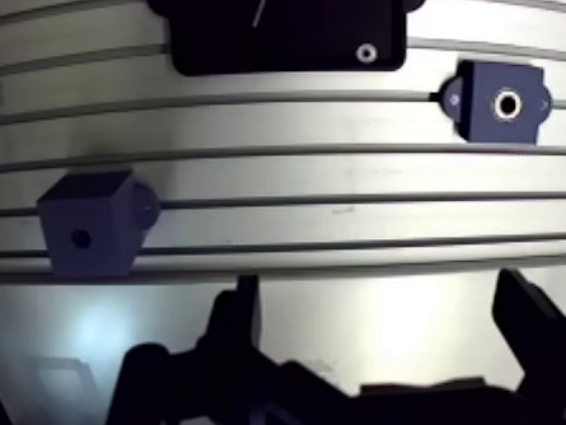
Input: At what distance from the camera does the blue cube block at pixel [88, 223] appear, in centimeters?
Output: 39.5 centimeters
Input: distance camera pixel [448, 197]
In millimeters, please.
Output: 473 millimeters
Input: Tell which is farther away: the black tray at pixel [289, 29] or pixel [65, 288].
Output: pixel [65, 288]
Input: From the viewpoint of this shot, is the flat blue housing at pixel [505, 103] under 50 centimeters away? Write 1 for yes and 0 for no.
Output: 1
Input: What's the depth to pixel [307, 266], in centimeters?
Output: 49.7 centimeters
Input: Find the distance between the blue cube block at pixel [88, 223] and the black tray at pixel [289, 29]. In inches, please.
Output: 9.3 inches
